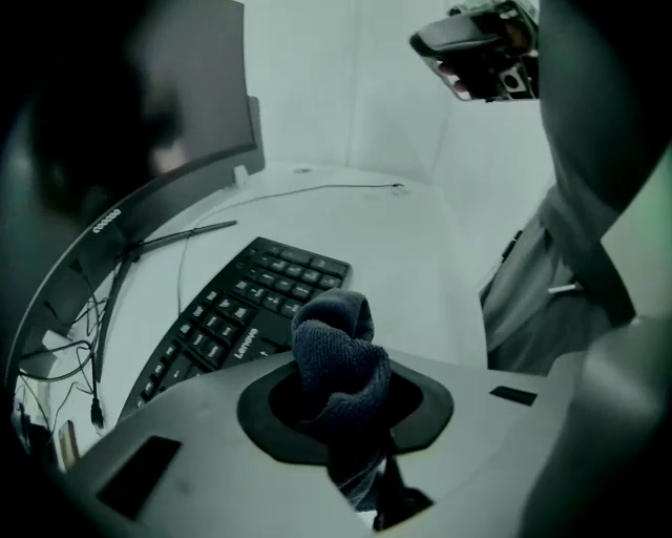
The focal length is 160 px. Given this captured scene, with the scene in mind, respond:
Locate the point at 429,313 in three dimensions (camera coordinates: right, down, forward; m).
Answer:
(0.096, 0.047, 0.148)

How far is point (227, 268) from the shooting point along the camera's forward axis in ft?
0.490

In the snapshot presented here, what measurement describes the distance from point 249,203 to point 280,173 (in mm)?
234

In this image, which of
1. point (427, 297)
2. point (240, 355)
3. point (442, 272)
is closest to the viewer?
point (240, 355)

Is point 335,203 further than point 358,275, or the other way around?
point 335,203

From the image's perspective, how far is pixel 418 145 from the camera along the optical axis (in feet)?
1.410

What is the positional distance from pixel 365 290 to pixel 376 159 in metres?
0.563

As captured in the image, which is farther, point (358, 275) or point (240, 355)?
point (358, 275)

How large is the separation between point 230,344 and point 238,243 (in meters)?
0.161

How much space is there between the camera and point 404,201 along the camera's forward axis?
34.8 centimetres

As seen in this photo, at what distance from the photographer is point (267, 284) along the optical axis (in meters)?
0.139

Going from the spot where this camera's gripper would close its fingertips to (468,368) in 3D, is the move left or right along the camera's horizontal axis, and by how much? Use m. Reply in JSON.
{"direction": "right", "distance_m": 0.115}

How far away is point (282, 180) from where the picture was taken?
415 mm

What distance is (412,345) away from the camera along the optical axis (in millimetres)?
126

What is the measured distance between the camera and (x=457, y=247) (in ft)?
0.768

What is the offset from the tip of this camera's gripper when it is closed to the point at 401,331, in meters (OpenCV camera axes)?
(0.051, 0.005, 0.025)

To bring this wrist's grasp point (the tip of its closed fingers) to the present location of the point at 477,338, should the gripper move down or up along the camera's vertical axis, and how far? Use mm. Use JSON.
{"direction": "down", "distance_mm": 21}

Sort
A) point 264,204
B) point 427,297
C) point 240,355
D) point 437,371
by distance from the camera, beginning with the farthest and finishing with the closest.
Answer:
point 264,204
point 427,297
point 437,371
point 240,355

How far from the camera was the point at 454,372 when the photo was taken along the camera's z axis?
0.388 feet

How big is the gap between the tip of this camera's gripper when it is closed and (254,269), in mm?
113

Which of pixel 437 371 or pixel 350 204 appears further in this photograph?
pixel 350 204

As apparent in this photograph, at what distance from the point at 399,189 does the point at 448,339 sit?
40.9cm

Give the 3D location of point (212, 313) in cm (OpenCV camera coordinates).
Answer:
(-10.8, 3.9, 11.4)

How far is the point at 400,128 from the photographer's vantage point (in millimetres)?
412

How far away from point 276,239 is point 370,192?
267 mm

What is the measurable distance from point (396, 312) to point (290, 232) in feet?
0.605

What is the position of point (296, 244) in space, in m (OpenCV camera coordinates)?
(-0.057, -0.034, 0.215)
